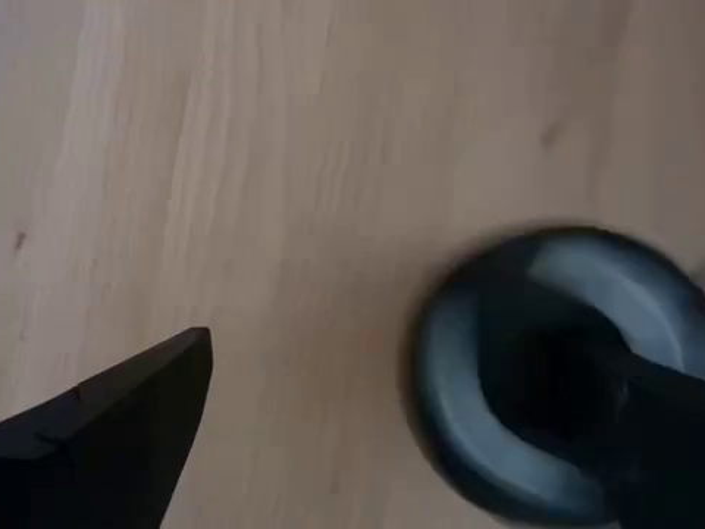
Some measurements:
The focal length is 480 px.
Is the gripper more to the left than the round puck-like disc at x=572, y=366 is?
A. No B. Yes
B
